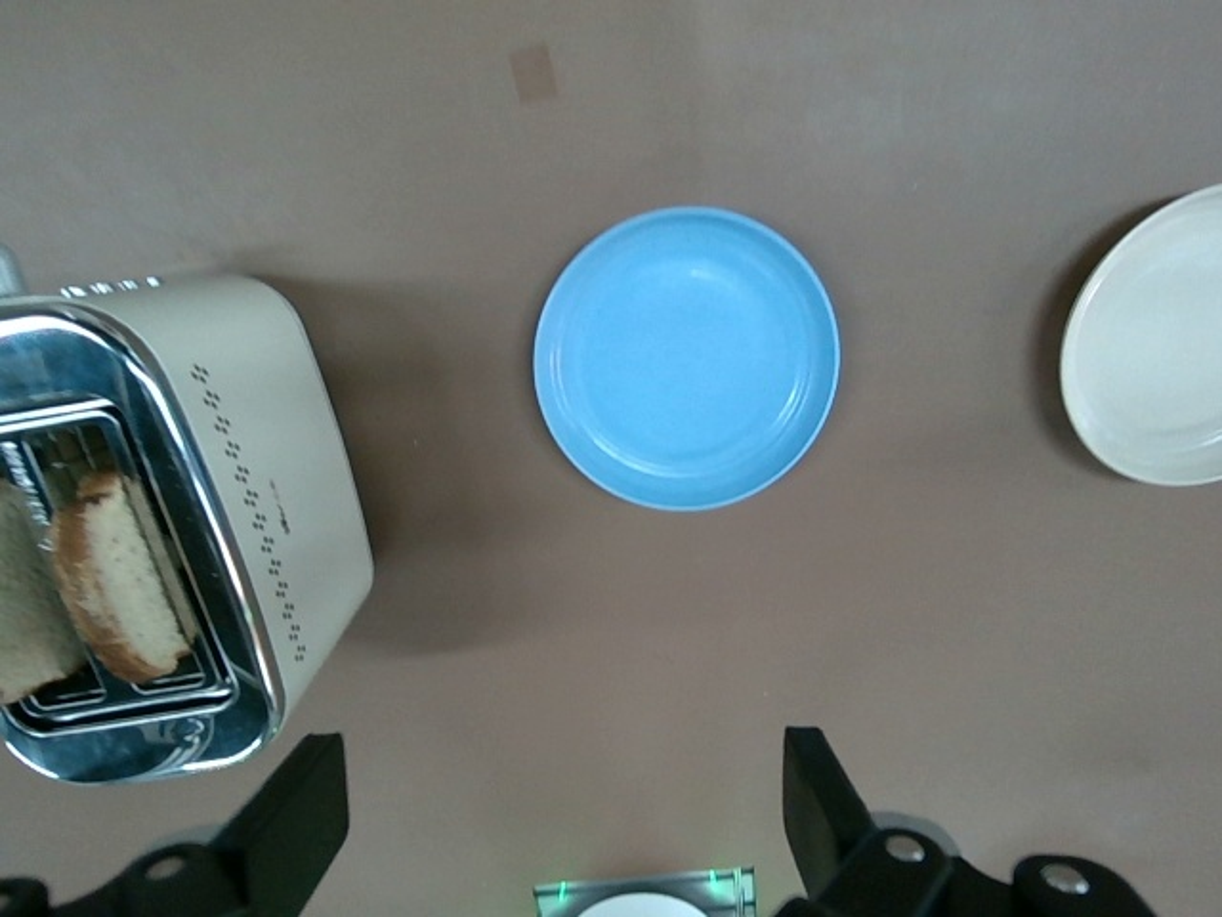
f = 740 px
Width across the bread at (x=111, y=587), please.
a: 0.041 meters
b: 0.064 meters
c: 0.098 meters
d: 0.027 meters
a
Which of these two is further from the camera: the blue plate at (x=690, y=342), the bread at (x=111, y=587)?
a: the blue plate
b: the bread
a
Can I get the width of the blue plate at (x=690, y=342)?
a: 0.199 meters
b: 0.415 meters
a
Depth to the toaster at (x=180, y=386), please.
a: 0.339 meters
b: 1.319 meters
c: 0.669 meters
a
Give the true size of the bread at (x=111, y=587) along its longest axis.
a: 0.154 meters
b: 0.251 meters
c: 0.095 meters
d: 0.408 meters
c
